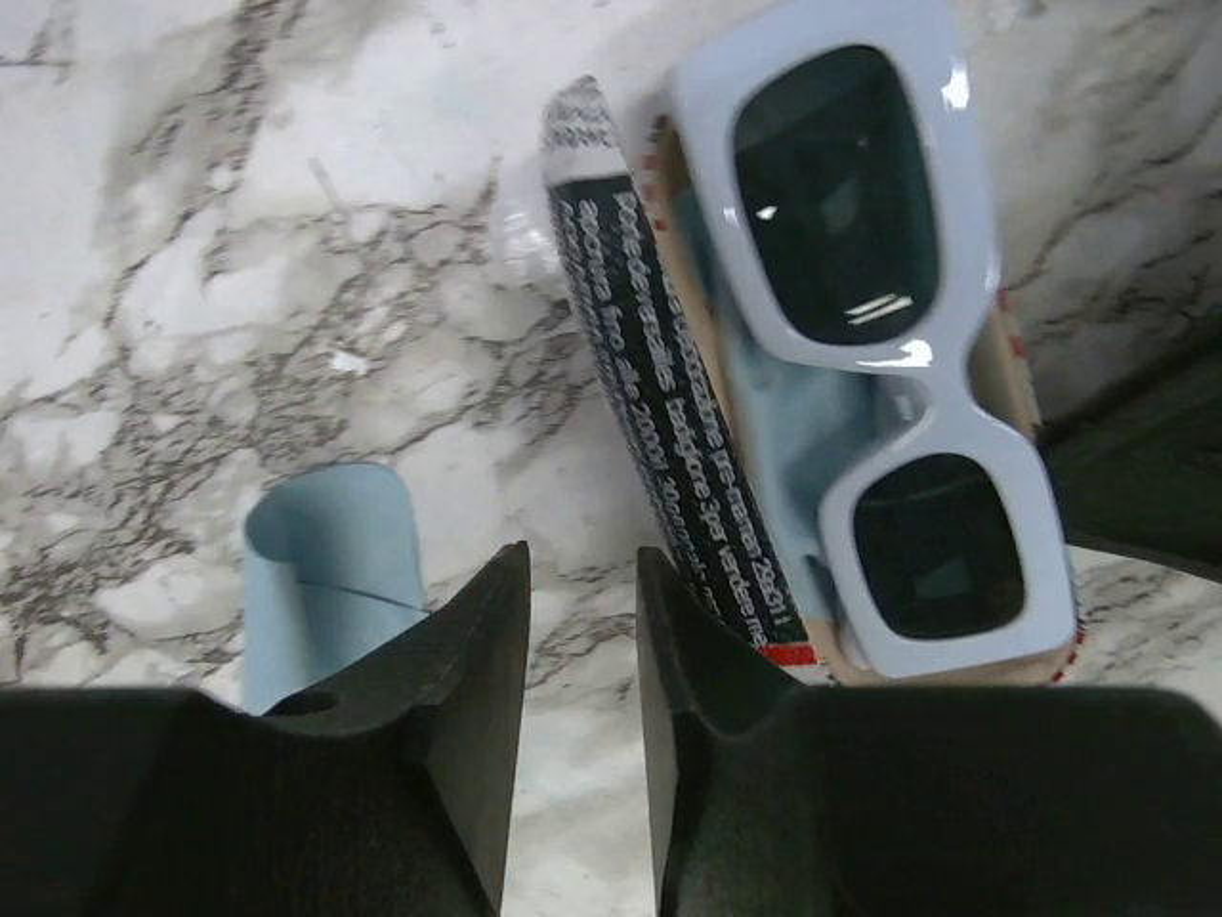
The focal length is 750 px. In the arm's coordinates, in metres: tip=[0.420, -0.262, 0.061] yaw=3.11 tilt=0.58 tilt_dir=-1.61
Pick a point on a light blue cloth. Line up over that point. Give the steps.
Light blue cloth: at (333, 545)
Where the gripper would land: (589, 495)
Offset right in the picture ≈ -0.065 m
Offset up in the picture ≈ -0.012 m
Picture right, in the arm's axes = (cos(yaw), sin(yaw)) = (cos(3.11), sin(3.11)) = (-1.000, 0.032)
Picture up, in the arm's axes = (-sin(yaw), cos(yaw)) = (-0.032, -1.000)
Move = offset right × picture right + offset up × picture up = -0.065 × (-1.000, 0.032) + (-0.012) × (-0.032, -1.000) = (0.065, 0.010) m
New position = tip + move = (0.420, -0.262) + (0.065, 0.010) = (0.485, -0.252) m
Distance to move = √(0.065² + 0.010²) = 0.066 m
Already lined up (within 0.02 m)? 0.066 ≥ 0.02, so no
